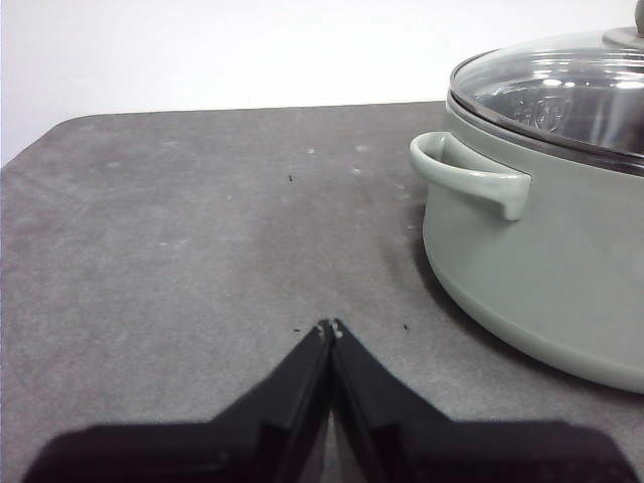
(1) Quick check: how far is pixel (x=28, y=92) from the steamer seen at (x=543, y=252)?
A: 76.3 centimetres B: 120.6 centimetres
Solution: A
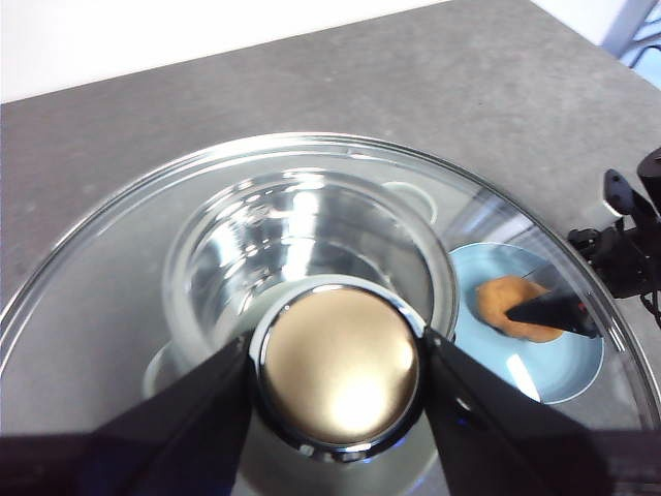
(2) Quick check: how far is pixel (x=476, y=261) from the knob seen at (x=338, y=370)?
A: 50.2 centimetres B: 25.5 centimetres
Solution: A
